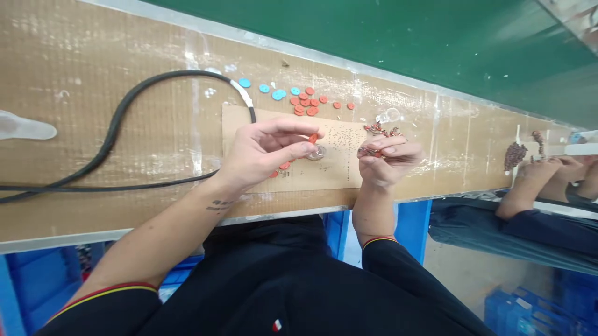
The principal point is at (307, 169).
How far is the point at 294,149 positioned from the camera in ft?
0.48

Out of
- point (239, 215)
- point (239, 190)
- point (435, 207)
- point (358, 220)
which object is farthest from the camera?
point (435, 207)

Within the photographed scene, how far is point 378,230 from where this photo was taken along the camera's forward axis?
30.5 centimetres

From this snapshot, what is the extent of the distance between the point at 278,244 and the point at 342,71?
0.51m

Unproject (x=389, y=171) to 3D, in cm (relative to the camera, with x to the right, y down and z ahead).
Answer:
(10.2, 0.4, 18.2)

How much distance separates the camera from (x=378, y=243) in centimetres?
28.9

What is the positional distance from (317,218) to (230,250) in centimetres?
24.1

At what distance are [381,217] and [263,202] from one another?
0.762 feet

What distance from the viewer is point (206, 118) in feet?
0.75

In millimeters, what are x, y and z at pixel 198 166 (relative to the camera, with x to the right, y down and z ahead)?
(-173, -5, 232)

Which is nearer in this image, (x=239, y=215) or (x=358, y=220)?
(x=239, y=215)

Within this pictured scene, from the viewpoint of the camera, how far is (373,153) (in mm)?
158

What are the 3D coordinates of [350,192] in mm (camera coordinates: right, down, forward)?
(99, 71, 332)

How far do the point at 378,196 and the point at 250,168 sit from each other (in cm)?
22.2

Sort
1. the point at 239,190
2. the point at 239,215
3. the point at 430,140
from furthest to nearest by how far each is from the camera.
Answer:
1. the point at 430,140
2. the point at 239,215
3. the point at 239,190

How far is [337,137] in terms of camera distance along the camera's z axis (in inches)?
12.05

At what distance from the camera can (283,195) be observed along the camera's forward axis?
11.02 inches

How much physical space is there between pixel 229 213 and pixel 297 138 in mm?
208

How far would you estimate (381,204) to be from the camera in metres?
0.26

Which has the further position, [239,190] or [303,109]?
[303,109]

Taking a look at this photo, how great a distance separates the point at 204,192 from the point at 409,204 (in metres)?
0.79

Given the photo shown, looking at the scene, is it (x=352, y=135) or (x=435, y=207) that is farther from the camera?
(x=435, y=207)

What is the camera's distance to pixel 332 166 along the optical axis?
0.997 ft
